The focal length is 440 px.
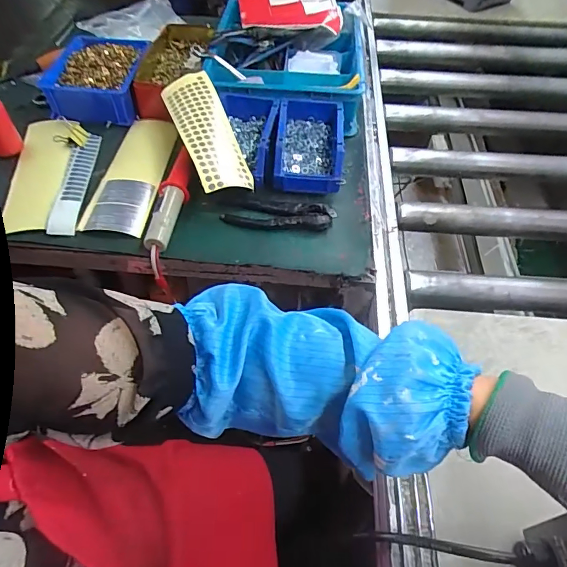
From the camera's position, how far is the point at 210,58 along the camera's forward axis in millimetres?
794

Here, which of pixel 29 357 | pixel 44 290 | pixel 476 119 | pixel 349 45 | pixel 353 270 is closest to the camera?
pixel 29 357

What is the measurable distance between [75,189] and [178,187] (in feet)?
0.559

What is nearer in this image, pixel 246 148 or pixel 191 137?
pixel 191 137

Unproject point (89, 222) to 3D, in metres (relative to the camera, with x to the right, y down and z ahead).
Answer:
(-0.270, -0.084, 0.609)

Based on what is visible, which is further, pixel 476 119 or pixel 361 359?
pixel 476 119

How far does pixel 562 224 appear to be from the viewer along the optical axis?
71.1 centimetres

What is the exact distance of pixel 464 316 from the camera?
57.6cm

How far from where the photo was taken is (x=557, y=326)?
566 mm

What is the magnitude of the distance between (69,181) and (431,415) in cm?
63.4

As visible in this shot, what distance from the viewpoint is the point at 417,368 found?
25.6 cm

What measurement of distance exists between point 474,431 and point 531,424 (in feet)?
0.100

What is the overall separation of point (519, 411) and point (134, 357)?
231 millimetres

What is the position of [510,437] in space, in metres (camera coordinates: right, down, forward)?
(0.125, 0.085, 0.241)

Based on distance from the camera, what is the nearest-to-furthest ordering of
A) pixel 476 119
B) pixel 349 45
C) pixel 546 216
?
pixel 546 216, pixel 349 45, pixel 476 119

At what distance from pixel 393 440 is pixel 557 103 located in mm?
1124

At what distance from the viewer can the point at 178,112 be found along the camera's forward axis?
678 mm

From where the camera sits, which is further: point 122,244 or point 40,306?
point 122,244

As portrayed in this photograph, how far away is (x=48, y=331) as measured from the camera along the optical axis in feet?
0.812

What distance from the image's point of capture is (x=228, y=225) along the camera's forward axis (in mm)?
636

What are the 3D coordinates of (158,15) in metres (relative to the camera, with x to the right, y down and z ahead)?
(-0.272, -0.581, 0.948)

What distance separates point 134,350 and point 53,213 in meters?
0.421

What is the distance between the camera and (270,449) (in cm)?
92.4
